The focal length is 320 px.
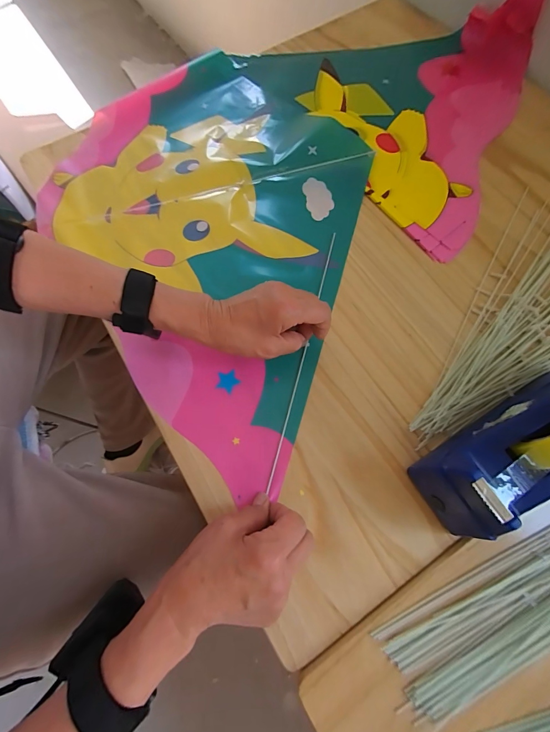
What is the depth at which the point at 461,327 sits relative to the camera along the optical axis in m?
0.387

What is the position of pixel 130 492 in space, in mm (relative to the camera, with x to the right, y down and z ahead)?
(-161, 140, 359)

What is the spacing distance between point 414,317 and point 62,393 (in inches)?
34.86

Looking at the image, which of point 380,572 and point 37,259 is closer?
point 37,259

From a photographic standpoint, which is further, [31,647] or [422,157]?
[422,157]

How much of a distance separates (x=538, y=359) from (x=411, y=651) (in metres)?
0.316

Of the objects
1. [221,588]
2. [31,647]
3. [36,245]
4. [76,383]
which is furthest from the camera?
[76,383]

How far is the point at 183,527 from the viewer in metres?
0.336

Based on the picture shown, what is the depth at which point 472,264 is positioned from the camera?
1.365 feet

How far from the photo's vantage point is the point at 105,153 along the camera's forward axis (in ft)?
1.675

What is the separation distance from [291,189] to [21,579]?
1.803 ft

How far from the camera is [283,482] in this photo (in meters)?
0.334

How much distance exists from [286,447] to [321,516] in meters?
0.075

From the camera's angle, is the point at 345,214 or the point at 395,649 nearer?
the point at 395,649

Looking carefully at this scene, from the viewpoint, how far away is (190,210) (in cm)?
46.3

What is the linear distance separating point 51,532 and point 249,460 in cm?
20.5

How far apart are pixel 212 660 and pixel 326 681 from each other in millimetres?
573

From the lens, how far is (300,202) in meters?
0.465

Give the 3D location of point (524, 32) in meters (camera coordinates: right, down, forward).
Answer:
(0.374, -0.499, 0.484)

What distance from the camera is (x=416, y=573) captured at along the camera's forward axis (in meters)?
0.301

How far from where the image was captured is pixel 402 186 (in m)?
0.462

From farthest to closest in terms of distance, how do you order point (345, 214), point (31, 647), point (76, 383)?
point (76, 383)
point (345, 214)
point (31, 647)

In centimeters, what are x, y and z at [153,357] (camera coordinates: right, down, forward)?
(-14.4, -1.0, 38.6)
